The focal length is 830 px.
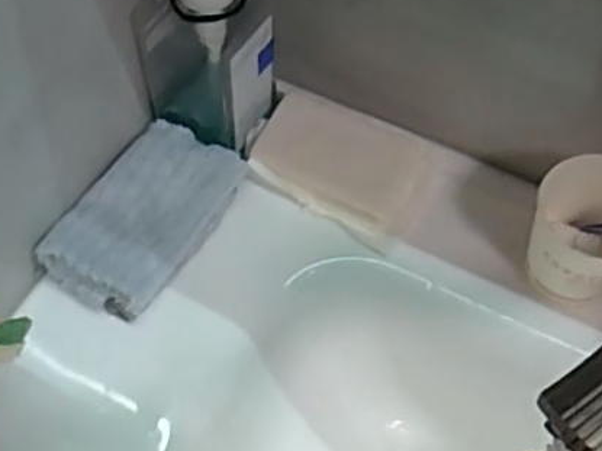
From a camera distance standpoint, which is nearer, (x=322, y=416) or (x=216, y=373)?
(x=216, y=373)

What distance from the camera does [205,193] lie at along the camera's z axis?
1.821 feet

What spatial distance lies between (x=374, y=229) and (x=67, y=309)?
8.39 inches

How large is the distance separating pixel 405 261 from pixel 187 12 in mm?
220

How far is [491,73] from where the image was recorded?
24.34 inches

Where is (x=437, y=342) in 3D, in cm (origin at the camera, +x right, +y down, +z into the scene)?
(9.5, 8.2, 58.1)

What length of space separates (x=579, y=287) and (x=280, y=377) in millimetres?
214

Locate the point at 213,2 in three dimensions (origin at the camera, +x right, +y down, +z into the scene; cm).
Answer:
(-5.4, -13.8, 50.9)

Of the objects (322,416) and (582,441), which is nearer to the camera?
(582,441)

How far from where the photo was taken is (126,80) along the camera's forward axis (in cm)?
54.8

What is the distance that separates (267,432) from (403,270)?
0.14 m

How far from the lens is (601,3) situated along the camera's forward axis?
568 millimetres

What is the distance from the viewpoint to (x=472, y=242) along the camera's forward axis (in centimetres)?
57.3

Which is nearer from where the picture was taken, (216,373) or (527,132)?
(216,373)

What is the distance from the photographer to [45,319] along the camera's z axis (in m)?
0.52

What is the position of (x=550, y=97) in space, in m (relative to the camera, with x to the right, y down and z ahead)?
(0.180, -0.092, 0.606)

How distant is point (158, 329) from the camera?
53.8cm

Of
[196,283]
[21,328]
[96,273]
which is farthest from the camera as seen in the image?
[196,283]

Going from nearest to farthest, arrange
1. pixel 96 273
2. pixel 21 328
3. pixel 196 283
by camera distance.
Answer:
pixel 21 328
pixel 96 273
pixel 196 283

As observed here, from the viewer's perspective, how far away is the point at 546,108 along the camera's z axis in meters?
0.61

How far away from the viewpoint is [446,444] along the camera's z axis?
1.947 feet

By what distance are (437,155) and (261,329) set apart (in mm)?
175

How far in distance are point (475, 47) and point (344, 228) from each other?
0.17 metres
